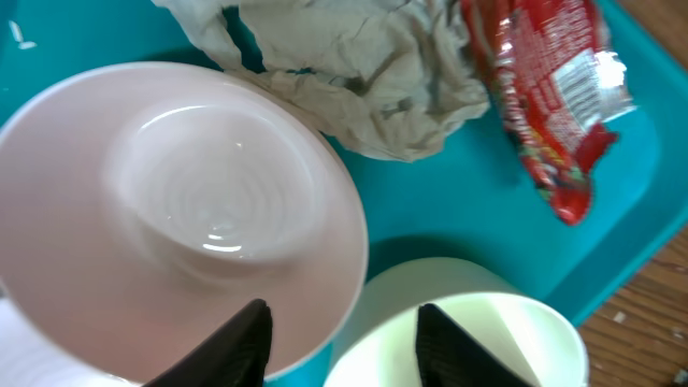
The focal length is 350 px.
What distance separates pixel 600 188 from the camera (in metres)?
0.174

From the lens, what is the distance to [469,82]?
0.401 ft

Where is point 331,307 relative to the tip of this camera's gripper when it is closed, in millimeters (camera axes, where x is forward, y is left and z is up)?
(39, 4, -10)

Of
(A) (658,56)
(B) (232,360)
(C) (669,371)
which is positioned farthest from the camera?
(C) (669,371)

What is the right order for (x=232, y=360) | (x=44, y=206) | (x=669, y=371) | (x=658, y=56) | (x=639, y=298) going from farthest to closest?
(x=669, y=371) > (x=639, y=298) > (x=658, y=56) > (x=44, y=206) > (x=232, y=360)

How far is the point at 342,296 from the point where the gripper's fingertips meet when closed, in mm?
36

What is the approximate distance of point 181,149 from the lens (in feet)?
0.457

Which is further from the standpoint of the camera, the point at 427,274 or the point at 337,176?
the point at 427,274

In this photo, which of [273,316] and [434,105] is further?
[273,316]

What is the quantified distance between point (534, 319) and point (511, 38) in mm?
116

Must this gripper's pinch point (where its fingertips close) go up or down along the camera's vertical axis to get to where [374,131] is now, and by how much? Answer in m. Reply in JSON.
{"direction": "up", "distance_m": 0.057}

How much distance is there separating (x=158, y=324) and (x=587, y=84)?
20.4cm

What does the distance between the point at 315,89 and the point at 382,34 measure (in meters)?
0.031

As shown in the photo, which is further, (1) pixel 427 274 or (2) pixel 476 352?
(1) pixel 427 274

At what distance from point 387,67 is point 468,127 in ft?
0.175

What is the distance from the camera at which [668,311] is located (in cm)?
21.5

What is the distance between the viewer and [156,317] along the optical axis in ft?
0.475

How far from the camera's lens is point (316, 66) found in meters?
0.129

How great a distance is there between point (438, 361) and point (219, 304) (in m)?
0.113

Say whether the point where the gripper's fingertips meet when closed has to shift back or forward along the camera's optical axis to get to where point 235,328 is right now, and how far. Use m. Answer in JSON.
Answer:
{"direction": "back", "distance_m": 0.021}

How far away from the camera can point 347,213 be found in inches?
5.12

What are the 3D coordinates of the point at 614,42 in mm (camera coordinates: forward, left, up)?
(137, -107, 60)

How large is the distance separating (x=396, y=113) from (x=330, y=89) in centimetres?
2.6

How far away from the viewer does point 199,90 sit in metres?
0.121

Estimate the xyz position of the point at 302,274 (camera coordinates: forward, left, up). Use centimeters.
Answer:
(15.1, 1.9, -3.4)

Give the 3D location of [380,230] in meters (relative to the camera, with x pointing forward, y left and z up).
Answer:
(0.173, -0.017, -0.018)

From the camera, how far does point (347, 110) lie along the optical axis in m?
0.127
